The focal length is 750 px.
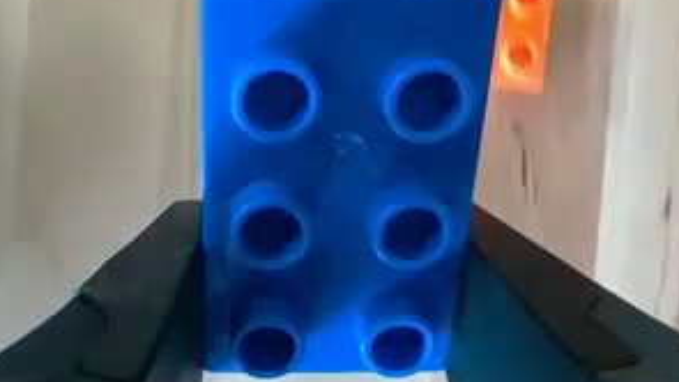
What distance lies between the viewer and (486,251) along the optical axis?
3.56 inches

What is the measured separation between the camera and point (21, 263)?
0.228m

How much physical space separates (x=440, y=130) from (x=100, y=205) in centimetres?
16.8

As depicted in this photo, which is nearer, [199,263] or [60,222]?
[199,263]

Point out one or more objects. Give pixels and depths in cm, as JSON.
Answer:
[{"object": "blue eight-stud block", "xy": [353, 104], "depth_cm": 8.1}]

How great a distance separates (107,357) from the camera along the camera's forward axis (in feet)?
0.204

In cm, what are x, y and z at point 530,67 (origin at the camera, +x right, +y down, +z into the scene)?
(5.0, -3.3, 20.3)

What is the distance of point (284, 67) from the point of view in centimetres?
7.7

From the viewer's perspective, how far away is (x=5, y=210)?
0.227 m

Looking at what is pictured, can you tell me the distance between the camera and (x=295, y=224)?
0.088 m

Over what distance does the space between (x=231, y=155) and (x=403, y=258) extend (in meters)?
0.023

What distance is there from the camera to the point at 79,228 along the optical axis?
0.746 feet

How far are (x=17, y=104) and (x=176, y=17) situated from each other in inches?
2.27

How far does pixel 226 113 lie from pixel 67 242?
16.6 centimetres

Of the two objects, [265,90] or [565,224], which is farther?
[565,224]

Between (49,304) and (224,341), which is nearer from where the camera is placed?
(224,341)

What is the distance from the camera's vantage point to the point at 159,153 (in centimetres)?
22.5

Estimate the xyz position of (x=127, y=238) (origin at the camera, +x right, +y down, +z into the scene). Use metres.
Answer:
(-0.066, 0.015, 0.228)
